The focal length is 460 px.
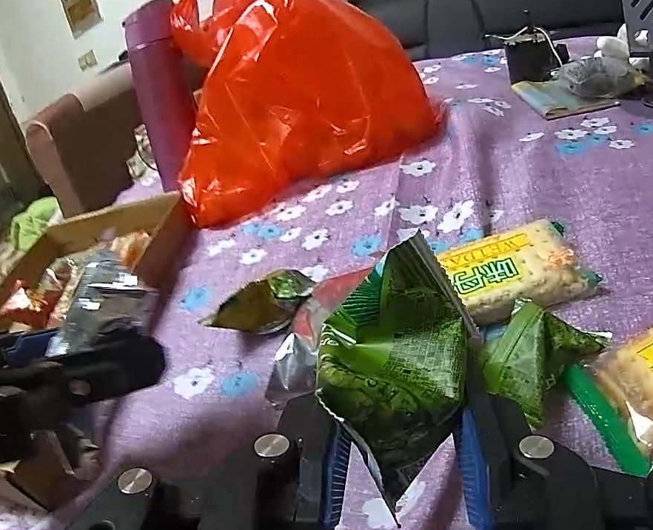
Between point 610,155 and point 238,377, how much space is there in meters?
0.301

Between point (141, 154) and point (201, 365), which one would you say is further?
point (141, 154)

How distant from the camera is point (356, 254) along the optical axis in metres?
0.300

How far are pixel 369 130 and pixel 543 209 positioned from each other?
0.574 ft

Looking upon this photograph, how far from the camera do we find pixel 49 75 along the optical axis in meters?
2.580

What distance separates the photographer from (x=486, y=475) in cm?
7.2

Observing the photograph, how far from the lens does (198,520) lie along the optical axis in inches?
2.73

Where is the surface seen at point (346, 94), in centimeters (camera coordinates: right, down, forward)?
(1.4, -14.7, 37.5)

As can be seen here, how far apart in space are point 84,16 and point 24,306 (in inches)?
106.71

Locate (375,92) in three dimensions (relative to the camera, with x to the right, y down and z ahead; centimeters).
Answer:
(4.0, -15.1, 37.7)

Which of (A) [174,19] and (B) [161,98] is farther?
(B) [161,98]

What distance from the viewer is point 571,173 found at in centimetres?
28.5

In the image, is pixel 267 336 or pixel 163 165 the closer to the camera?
pixel 267 336

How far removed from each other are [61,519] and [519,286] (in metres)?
0.271

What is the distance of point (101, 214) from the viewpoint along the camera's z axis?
43.9 cm

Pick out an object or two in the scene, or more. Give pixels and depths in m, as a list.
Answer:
- creased green foil packet [397, 374]: 0.098 m

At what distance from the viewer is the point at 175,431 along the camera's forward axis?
0.224 metres

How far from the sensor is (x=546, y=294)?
0.200 m
